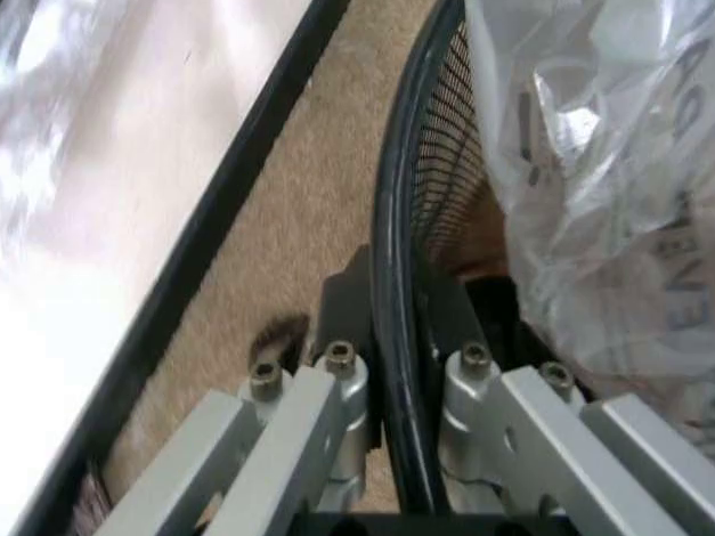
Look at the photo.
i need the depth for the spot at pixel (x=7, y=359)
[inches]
Measured from the camera, the spot at pixel (x=7, y=359) is 8.9 in away.
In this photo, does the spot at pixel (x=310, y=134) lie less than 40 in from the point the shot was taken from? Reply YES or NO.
YES
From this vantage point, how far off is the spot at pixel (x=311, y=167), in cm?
In camera coordinates, the spot at pixel (x=311, y=167) has a depth of 39.5 cm.
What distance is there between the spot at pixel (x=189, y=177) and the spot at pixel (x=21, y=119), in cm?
The estimated distance from the spot at pixel (x=21, y=119) to the spot at pixel (x=189, y=177) is 14.1 cm.
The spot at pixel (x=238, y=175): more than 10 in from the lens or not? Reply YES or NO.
YES
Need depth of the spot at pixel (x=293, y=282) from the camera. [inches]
Measured from the camera, the spot at pixel (x=293, y=282) is 14.5 in away.
